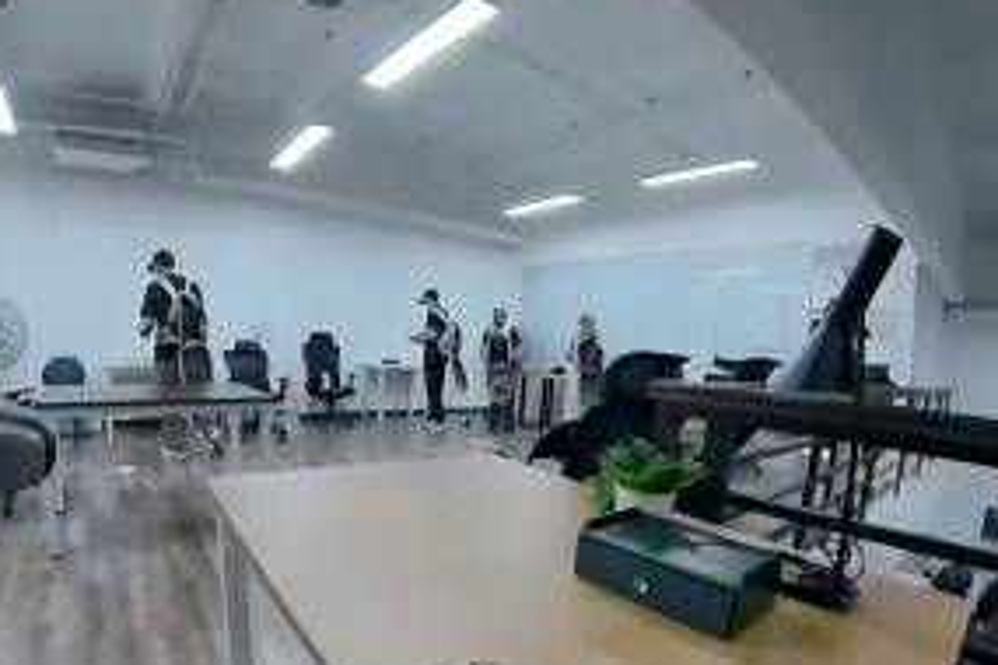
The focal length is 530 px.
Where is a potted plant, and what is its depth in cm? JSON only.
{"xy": [642, 477], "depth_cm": 85.5}
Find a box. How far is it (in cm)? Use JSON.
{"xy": [663, 565], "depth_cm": 63.8}
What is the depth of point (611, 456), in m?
0.917
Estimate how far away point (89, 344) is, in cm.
497.3
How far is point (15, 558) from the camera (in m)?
2.108
